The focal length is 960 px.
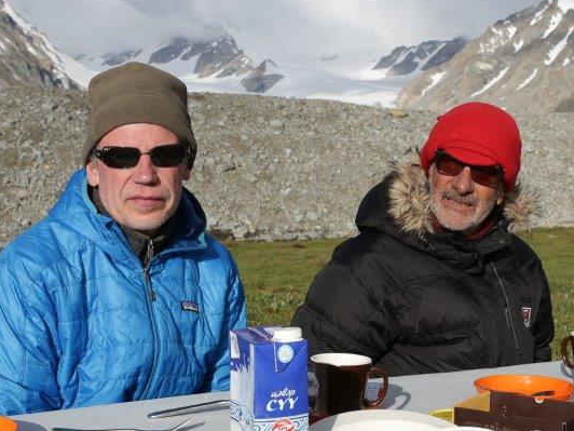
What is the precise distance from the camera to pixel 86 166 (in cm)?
502

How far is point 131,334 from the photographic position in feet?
15.5

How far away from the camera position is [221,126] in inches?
1766

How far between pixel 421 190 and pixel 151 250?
5.04 feet

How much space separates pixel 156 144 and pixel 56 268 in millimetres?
743

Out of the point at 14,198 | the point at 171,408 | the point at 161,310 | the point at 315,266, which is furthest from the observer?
the point at 14,198

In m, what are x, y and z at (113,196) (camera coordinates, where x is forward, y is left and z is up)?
(4.81, 0.84, 0.10)

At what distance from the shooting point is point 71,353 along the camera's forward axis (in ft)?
15.4

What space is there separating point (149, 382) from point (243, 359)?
240cm

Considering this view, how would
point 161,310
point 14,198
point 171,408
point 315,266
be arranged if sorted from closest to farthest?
point 171,408, point 161,310, point 315,266, point 14,198

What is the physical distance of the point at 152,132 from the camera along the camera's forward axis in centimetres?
472

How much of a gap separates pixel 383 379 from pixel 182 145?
167 centimetres

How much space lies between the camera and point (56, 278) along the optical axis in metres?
4.57

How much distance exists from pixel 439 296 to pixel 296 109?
43.5 meters

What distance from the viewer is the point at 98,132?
4.77 meters

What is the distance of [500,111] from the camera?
17.5ft

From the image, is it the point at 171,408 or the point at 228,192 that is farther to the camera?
the point at 228,192

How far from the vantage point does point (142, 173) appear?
4.75 meters

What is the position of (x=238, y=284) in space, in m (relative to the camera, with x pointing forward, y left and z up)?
(5.35, 0.26, -0.38)

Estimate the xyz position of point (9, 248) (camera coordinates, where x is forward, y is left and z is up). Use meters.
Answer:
(4.65, 1.28, -0.15)

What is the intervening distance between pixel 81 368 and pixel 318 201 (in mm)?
33545
